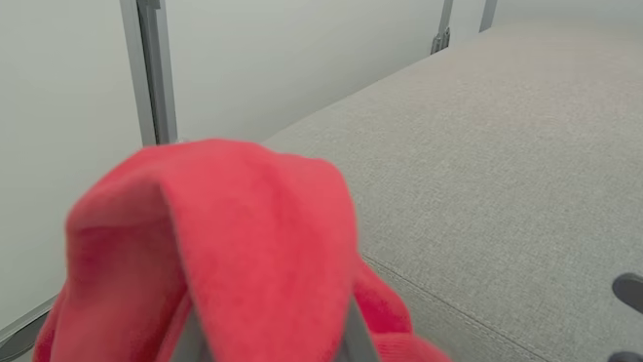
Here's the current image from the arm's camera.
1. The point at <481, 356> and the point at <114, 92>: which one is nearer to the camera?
The point at <481, 356>, it seems.
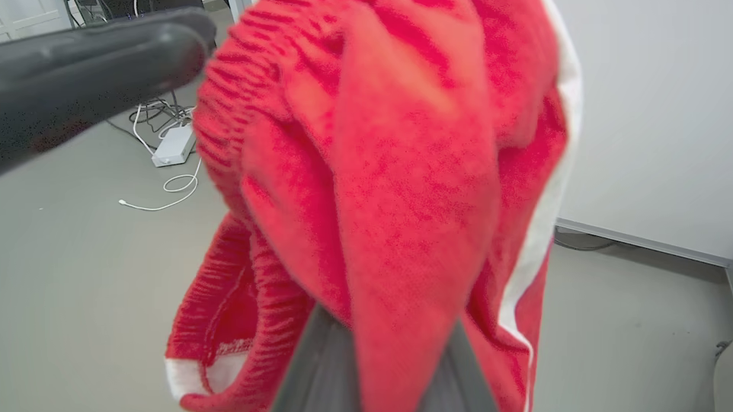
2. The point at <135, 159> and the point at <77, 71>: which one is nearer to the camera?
The point at <77, 71>, it seems.
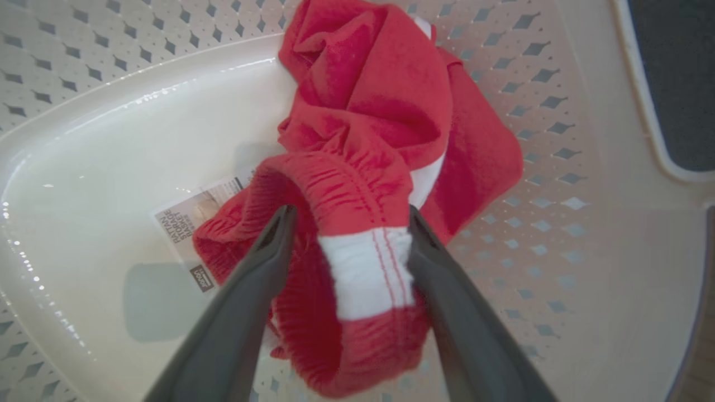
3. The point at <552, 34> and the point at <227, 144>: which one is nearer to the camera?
The point at <552, 34>, it seems.
